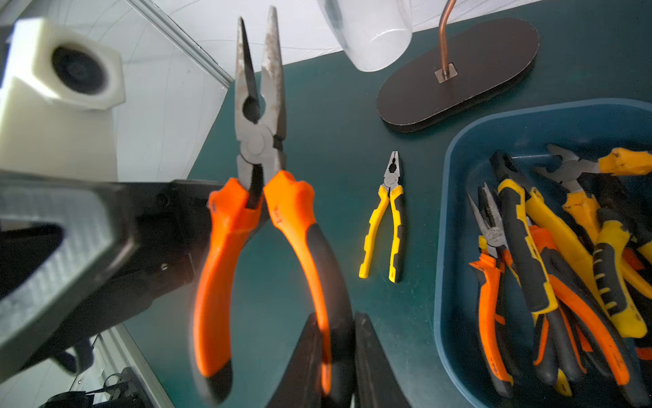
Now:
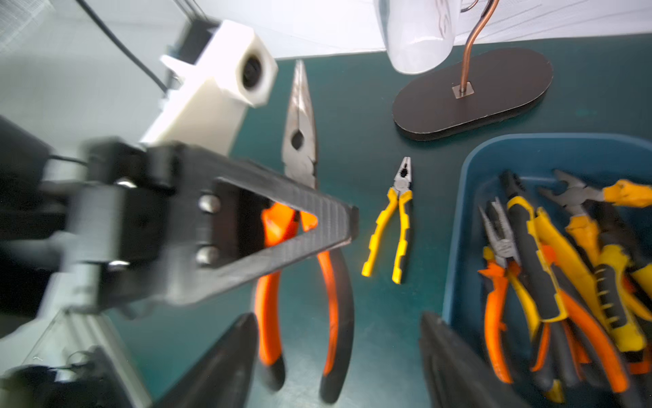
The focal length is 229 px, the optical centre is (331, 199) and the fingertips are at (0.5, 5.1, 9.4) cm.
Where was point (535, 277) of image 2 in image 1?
[524, 266]
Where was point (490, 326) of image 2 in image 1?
[484, 321]
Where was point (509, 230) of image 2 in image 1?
[499, 216]
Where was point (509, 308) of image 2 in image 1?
[508, 300]
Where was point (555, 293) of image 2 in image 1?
[545, 282]
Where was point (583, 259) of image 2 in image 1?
[581, 240]
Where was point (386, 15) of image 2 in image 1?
[338, 17]
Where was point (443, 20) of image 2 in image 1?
[401, 10]
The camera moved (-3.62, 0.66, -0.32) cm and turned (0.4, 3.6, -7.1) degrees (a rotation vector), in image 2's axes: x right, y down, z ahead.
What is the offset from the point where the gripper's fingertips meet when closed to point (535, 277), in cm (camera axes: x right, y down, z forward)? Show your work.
Match in image 1: (524, 266)
Lens distortion: small
With the camera's turn undone = (524, 266) rotated by (-0.4, -3.6, 7.1) degrees = (492, 286)
Parallax in x = 492 - 535 = -43 px
Pixels from centre = 492 - 331 = 161 px
Depth = (focal length * move right - pixels from centre * move ahead) / parallax = (229 * (-3.62) - 161 * (-0.32)) / (-43) = (-828.98 - (-51.52)) / (-43) = -777.46 / (-43) = 18.1 cm
Right of the camera ≈ 16.1 cm
Down from the camera ≈ 5.8 cm
From the fingertips = (right, down, depth) - fingertips = (16.1, 5.8, 18.1) - (0.5, 5.1, 9.4) = (15.6, 0.7, 8.7) cm
If I closed now, would that point be between the fingertips? no
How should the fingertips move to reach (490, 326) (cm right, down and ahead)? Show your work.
Match in image 1: (484, 321)
Lens distortion: small
With the camera's turn undone = (484, 321) rotated by (-0.4, -3.6, 7.1) degrees = (449, 335)
Parallax in x = 449 - 490 = -41 px
Pixels from centre = 449 - 331 = 118 px
Depth = (focal length * move right - pixels from centre * move ahead) / parallax = (229 * (-3.62) - 118 * (-0.32)) / (-41) = (-828.98 - (-37.76)) / (-41) = -791.22 / (-41) = 19.3 cm
Right of the camera ≈ 13.4 cm
Down from the camera ≈ 10.0 cm
From the fingertips = (right, down, depth) - fingertips = (13.4, 10.0, 19.3) - (0.5, 5.1, 9.4) = (12.9, 4.9, 9.9) cm
If I closed now, would that point be between the fingertips? no
